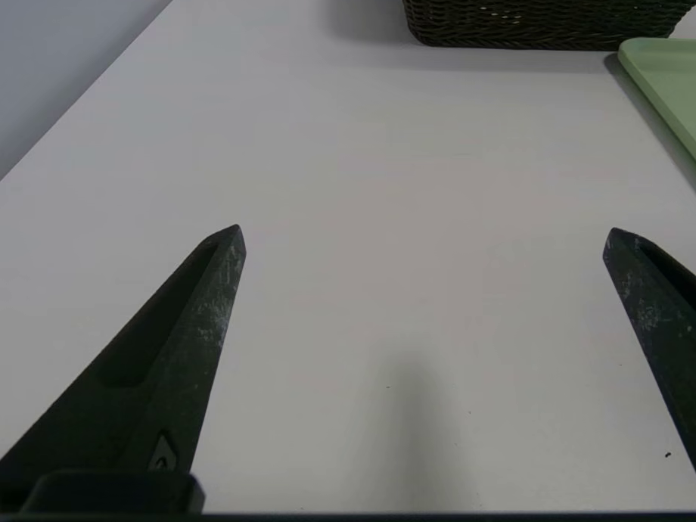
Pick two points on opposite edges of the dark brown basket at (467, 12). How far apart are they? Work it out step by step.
Real span: about 23.9 cm
Edges: (405, 13), (685, 13)
Span in pixels = 685 - 405 = 280 px
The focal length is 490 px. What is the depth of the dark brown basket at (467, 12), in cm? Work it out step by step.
Depth = focal length * real span / span in pixels = 490 * 23.9 / 280 = 41.8 cm
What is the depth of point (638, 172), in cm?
30.6
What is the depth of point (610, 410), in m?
0.189
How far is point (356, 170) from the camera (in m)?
0.298
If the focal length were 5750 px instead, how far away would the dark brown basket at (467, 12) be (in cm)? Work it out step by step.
Depth = focal length * real span / span in pixels = 5750 * 23.9 / 280 = 490.8 cm
